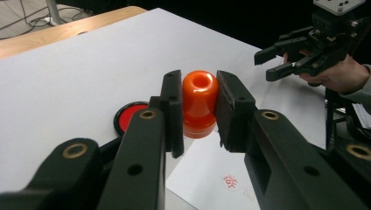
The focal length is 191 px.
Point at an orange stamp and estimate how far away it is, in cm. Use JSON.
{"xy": [199, 104], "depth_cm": 10.3}
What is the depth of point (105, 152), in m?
0.072
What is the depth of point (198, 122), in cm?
10.9
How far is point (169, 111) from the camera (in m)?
0.081
